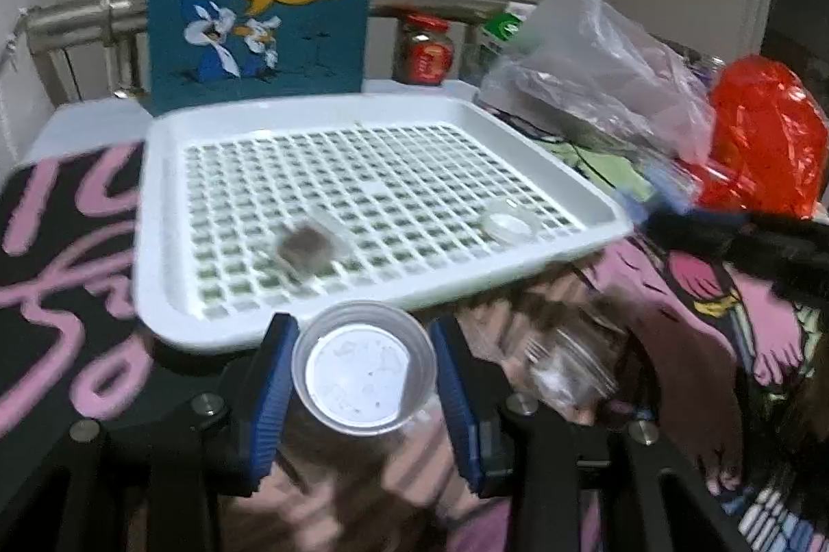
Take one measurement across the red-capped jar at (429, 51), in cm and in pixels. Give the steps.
Actual size: about 8.2 cm
Edge pixels: (397, 44), (453, 57)
Size in the image = sqrt((453 - 397)^2 + (57 - 44)^2) = 57 px
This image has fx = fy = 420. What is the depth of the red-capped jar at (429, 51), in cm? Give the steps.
Distance = focal length * actual size / size in the image = 420 * 8.2 / 57 = 60.4 cm
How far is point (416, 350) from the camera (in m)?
0.121
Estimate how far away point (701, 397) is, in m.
0.171
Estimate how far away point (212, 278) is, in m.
0.213
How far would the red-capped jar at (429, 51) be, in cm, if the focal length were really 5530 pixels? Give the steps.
Distance = focal length * actual size / size in the image = 5530 * 8.2 / 57 = 795.5 cm
